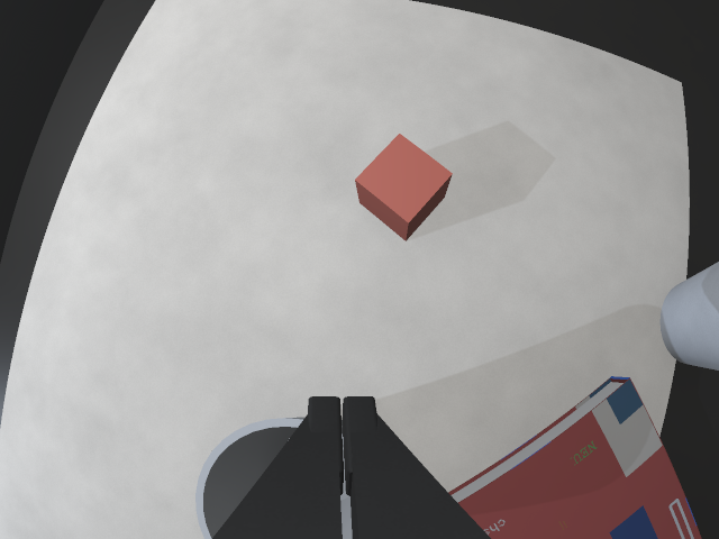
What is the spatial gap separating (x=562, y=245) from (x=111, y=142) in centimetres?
29.5

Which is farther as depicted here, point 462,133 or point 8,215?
point 8,215

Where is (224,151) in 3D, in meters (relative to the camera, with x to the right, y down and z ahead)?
(-0.082, -0.072, 0.251)

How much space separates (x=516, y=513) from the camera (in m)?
0.181

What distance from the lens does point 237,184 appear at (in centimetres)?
24.6

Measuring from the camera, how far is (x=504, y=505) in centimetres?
18.2

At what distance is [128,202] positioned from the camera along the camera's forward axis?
0.818ft

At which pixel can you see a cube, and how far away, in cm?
[402,186], 20.3 cm

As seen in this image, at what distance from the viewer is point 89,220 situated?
0.818 feet

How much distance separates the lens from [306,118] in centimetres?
25.1

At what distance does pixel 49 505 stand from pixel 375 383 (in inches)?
9.46

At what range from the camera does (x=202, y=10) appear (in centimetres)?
27.8

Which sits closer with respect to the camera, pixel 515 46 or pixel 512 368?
pixel 512 368

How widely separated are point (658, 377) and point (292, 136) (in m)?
0.259

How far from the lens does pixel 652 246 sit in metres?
0.222

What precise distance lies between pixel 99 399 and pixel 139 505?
0.070 metres

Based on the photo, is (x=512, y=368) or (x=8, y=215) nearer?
(x=512, y=368)

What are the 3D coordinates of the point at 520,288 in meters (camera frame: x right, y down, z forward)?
(0.086, 0.010, 0.224)
